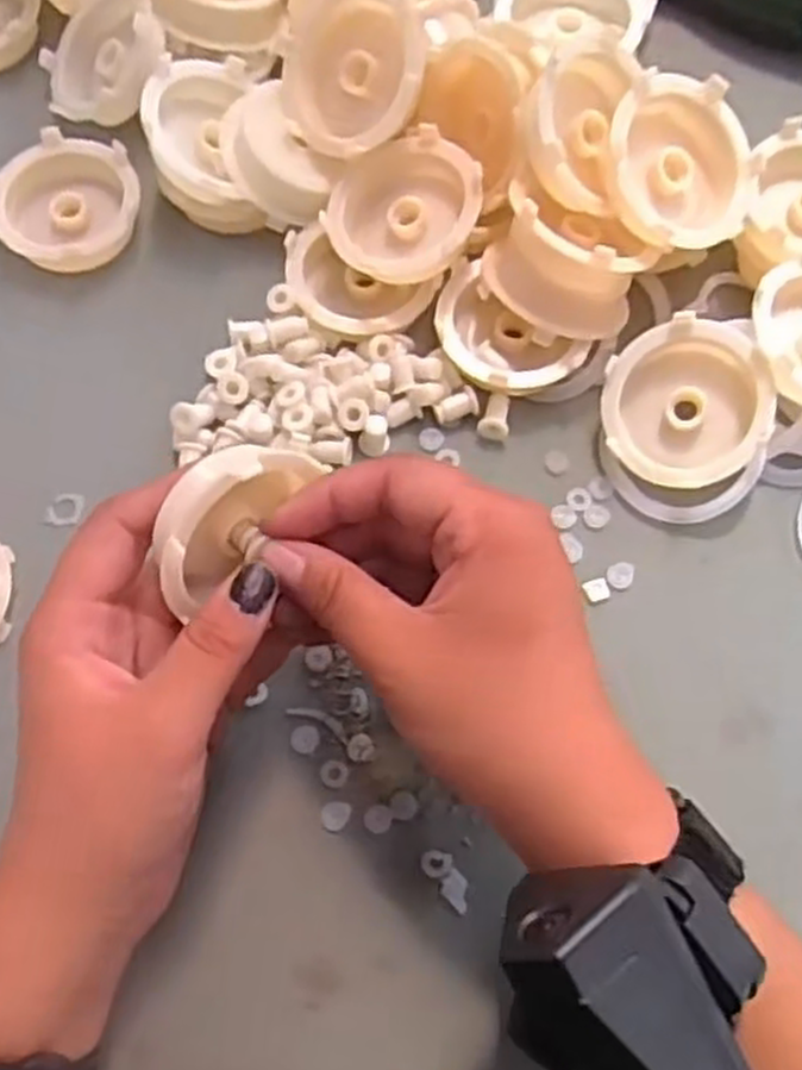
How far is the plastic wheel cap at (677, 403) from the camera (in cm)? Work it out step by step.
Edge pixels: (600, 402), (776, 402)
Physical size ~ 6.3 cm
Size in the image = 776 - 600 = 176 px
Focal length ~ 960 px
Distance = focal length * physical size / size in the image = 960 * 6.3 / 176 = 34.4 cm
